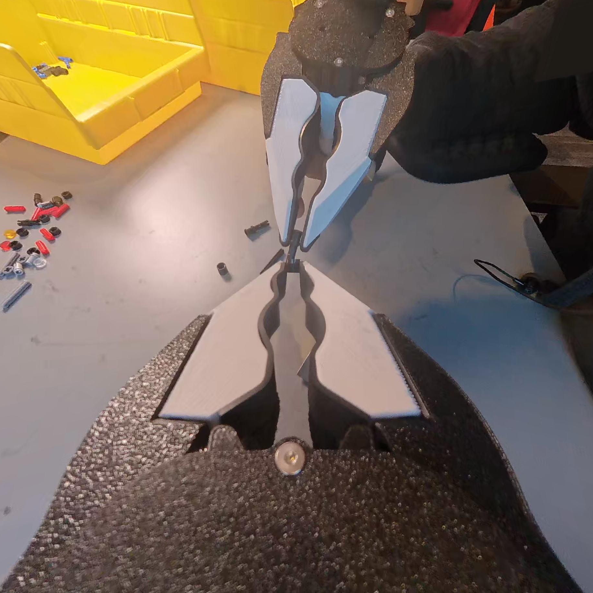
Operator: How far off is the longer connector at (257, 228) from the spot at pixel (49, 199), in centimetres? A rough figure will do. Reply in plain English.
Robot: Straight-line distance, the spot at pixel (49, 199) to the longer connector at (257, 228): 21 cm.
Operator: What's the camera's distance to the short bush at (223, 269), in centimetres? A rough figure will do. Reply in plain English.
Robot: Along the camera's viewing axis, the short bush at (223, 269) is 21 cm out.
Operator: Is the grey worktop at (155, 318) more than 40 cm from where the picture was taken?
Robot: no
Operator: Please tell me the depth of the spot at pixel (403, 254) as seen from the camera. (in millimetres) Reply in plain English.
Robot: The z-distance from the camera to the spot at pixel (403, 254) is 229 mm.
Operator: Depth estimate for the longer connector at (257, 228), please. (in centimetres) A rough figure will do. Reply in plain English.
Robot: The longer connector at (257, 228) lies at roughly 24 cm from the camera.
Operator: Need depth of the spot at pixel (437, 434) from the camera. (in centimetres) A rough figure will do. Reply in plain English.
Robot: Seen from the camera, the spot at pixel (437, 434) lies at a depth of 6 cm.
